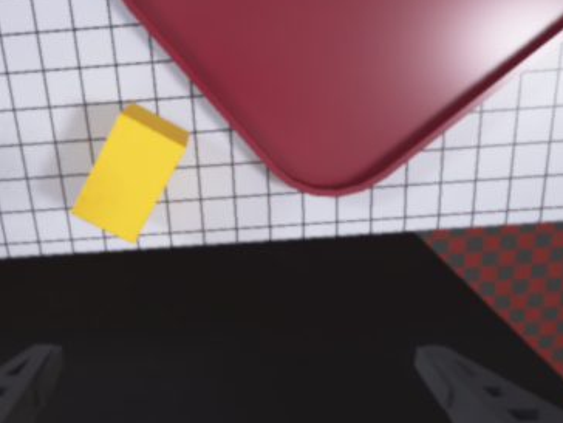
Determine the distance from pixel (254, 254) to the block at (130, 172). Use cm.
58.8 cm
Could you estimate how far the block at (130, 172) is from the camera? Use cm.
23.9 cm
Now determine: pixel (254, 254) or pixel (223, 157), which is farther from the camera?
Pixel (254, 254)
Pixel (92, 17) closer than 43 cm to the lens? Reply YES or NO.
YES
Please tell me whether pixel (164, 123) or pixel (492, 270) is farther from the camera.
Pixel (492, 270)
How far does pixel (104, 402) lie from the point of view of this shot? Use cm.
49.6 cm
At what distance from the camera does pixel (506, 265) appear? Use cm.
135.3 cm
